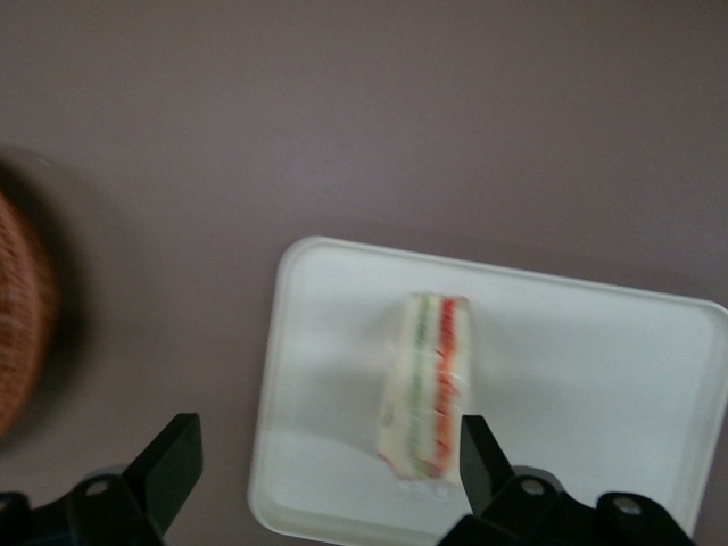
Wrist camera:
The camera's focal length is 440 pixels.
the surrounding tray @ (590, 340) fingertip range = 28 cm
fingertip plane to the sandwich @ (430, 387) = 15 cm
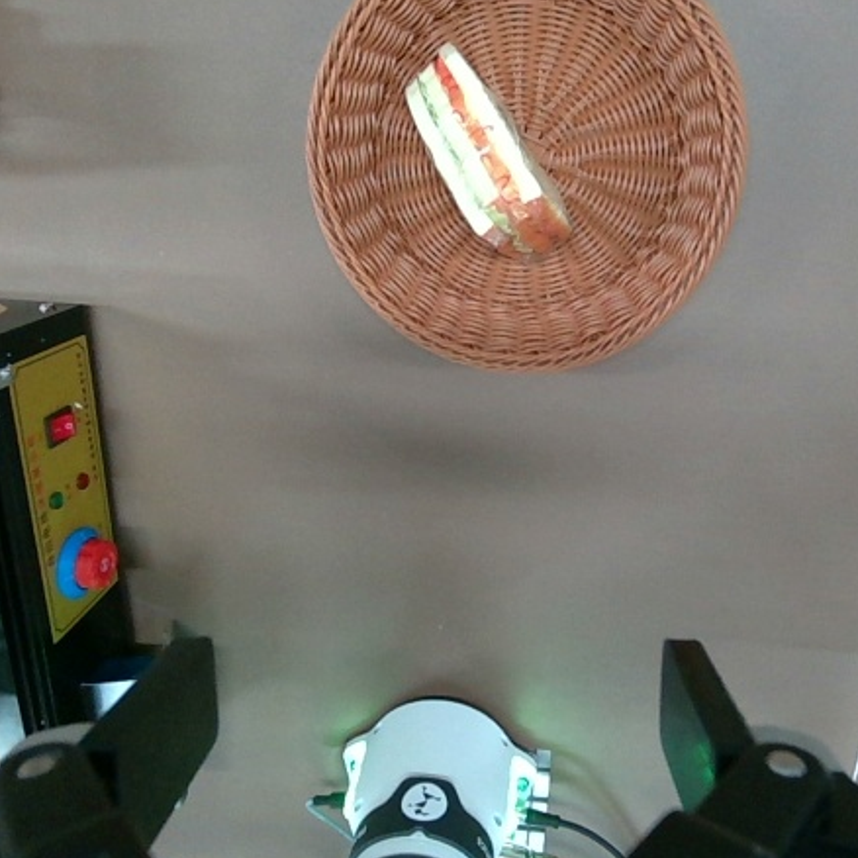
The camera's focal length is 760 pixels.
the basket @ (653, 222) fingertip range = 45 cm
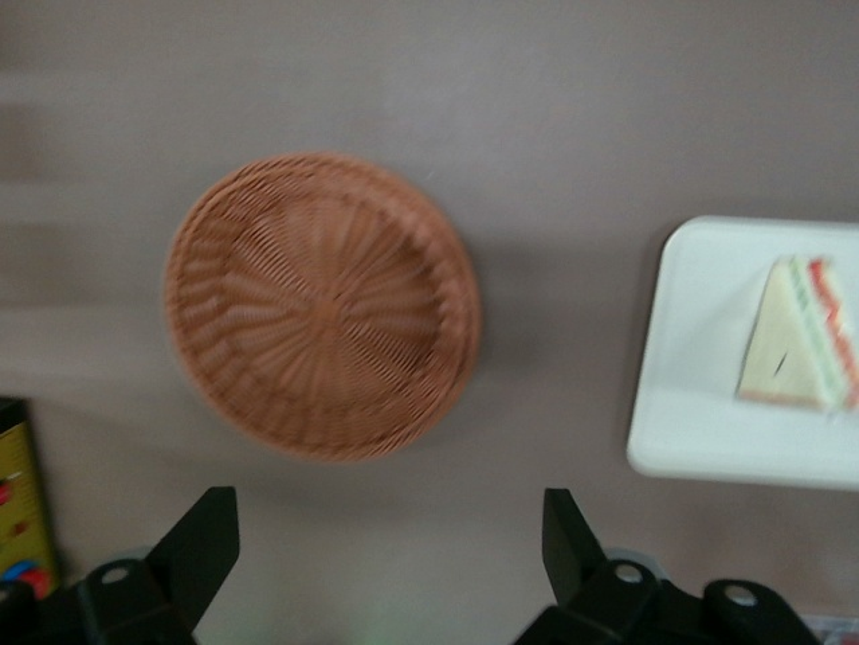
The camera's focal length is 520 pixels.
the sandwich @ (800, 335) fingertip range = 45 cm
